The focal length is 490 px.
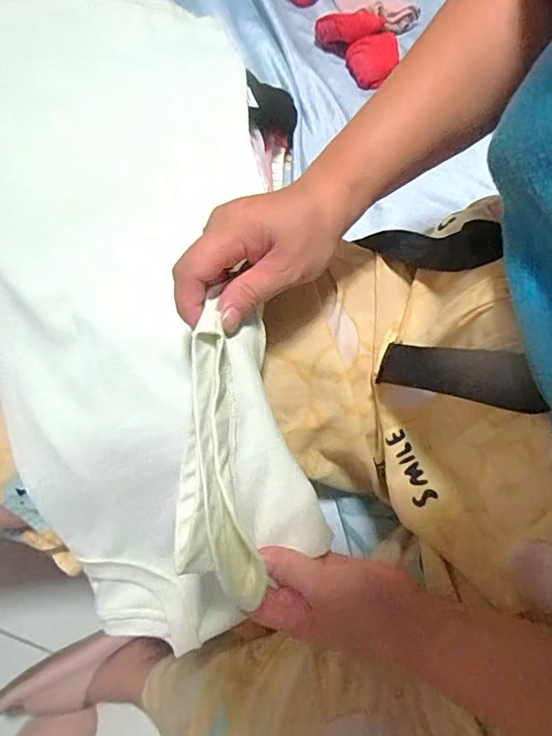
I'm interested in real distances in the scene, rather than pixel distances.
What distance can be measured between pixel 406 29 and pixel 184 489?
28.30 inches

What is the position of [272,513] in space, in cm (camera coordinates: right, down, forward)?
(-0.2, 9.8, 33.5)

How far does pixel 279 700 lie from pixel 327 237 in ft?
1.139

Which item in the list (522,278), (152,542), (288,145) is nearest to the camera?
(522,278)

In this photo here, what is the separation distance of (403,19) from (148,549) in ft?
2.470

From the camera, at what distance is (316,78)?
0.652 meters

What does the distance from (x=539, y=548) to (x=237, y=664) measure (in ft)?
0.975

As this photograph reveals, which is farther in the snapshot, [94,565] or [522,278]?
[94,565]

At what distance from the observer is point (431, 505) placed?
0.357 m

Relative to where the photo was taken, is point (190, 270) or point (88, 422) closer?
point (190, 270)

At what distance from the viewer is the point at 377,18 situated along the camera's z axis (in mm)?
658

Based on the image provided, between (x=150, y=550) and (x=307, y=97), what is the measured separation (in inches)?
22.34

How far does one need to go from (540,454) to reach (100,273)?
0.330m

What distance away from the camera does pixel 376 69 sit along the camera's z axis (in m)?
0.650

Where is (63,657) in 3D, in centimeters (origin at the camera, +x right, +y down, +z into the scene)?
(-28.4, 38.7, 67.8)

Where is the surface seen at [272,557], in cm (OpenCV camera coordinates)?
(-0.2, 12.5, 33.1)

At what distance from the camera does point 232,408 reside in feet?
1.013

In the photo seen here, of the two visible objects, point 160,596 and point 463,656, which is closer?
point 463,656

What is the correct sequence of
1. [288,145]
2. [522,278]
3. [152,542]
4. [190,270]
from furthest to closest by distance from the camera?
1. [288,145]
2. [152,542]
3. [190,270]
4. [522,278]

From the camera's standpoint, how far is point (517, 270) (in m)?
0.248

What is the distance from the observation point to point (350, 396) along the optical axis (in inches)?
14.49

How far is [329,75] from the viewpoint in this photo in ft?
2.192

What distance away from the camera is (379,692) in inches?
13.55
